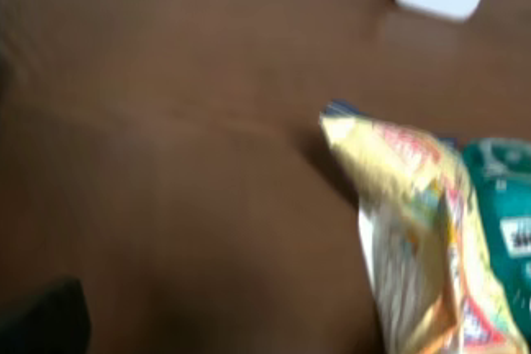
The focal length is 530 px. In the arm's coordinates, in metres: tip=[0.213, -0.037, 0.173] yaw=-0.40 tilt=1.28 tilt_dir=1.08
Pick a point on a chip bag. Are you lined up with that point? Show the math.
Chip bag: at (440, 282)
Where the gripper would land if it went straight down: below the image
Gap right in the image ~ 0.090 m
Gap up in the image ~ 0.085 m
Image right, in the arm's axes = (cos(yaw), sin(yaw)) = (cos(-0.40), sin(-0.40)) = (0.921, -0.389)
Image up, in the arm's axes = (-sin(yaw), cos(yaw)) = (0.389, 0.921)
Move = gap right * image right + gap up * image up = 0.090 * (0.921, -0.389) + 0.085 * (0.389, 0.921) = (0.116, 0.043) m
New position = tip + move = (0.213, -0.037) + (0.116, 0.043) = (0.329, 0.006) m
Length of the move = sqrt(0.116**2 + 0.043**2) = 0.124 m
Lined up (within 0.02 m)? 0.124 >= 0.02, so no
